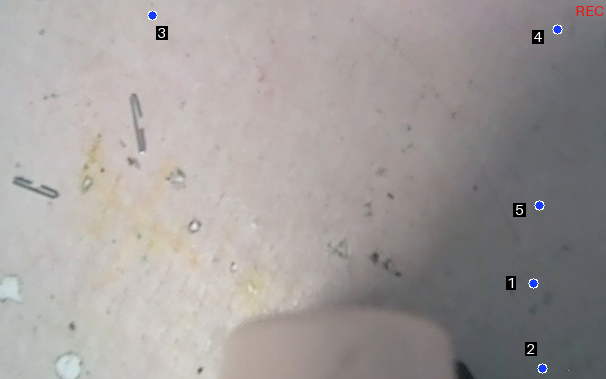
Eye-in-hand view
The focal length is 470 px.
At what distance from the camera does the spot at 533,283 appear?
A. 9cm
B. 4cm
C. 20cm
A. 9cm
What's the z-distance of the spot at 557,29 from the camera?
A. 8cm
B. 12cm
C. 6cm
A. 8cm
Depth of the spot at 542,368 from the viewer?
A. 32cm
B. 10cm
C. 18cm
B. 10cm
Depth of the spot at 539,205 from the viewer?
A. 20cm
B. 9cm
B. 9cm
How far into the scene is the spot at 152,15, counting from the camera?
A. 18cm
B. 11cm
B. 11cm
